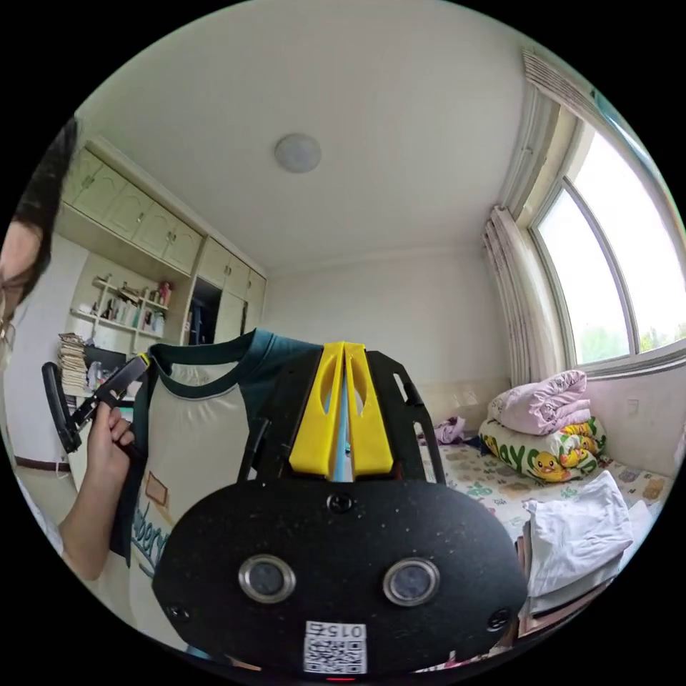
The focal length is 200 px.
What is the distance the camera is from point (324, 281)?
9.951ft

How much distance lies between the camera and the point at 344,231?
2.406 meters

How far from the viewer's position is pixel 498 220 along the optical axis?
1.626 meters

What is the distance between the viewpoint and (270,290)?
3.307 meters

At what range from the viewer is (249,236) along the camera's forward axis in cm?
237.1

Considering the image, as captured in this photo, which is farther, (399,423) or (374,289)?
(374,289)

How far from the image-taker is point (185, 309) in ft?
6.266

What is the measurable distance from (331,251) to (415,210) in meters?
1.382

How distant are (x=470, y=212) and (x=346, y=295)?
6.643ft

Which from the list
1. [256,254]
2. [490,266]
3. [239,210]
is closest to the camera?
[239,210]

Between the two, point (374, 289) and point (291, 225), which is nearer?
point (291, 225)

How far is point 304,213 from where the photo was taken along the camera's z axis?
6.814ft

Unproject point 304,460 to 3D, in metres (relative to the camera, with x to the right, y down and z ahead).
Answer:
(-0.013, 0.037, 0.061)

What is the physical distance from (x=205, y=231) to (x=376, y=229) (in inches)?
88.07

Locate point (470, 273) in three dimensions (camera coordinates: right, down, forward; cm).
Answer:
(177.9, -105.7, 242.2)

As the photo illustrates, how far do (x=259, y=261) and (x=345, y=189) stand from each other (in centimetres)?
190.8

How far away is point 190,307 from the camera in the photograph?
2.042 meters

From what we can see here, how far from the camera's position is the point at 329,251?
2851 millimetres

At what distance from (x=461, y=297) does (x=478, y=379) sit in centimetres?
110.2

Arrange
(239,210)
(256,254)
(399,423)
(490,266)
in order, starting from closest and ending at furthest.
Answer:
(399,423), (239,210), (490,266), (256,254)

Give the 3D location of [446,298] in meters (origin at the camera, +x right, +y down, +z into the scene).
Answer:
(1.364, -0.670, 2.473)

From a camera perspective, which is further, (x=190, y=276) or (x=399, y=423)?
(x=190, y=276)

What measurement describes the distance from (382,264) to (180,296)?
9.183 feet
